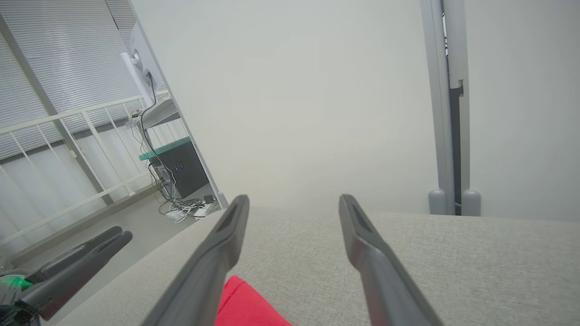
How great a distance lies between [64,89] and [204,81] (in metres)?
2.982

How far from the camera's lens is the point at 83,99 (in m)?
2.728

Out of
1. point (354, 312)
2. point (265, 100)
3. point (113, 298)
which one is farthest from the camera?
point (265, 100)

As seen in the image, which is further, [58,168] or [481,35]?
[58,168]

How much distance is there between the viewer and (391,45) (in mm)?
501

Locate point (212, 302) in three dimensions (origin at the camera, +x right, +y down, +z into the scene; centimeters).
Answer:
(-2.2, 3.6, 6.5)

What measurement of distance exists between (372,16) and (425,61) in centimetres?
15.6

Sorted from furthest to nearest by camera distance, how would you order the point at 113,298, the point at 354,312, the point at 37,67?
the point at 37,67 > the point at 113,298 > the point at 354,312

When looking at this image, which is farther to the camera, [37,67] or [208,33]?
[37,67]

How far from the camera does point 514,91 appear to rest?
0.411 metres

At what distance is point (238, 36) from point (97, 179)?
10.732 feet

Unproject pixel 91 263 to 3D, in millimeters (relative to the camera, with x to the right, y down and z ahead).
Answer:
(-198, 85, 222)

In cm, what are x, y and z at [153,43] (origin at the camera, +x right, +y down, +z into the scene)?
(-58.1, -59.8, 95.7)

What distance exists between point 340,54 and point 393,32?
0.426ft

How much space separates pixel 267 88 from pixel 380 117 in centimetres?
37.7

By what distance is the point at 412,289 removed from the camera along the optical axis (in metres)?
0.061

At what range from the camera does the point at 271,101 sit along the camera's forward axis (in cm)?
75.5

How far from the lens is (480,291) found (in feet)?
0.621

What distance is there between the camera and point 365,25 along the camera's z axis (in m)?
0.509

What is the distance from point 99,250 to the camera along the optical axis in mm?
228

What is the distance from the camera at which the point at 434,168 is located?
0.563 meters

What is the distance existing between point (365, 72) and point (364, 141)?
18.0cm

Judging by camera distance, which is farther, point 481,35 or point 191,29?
point 191,29
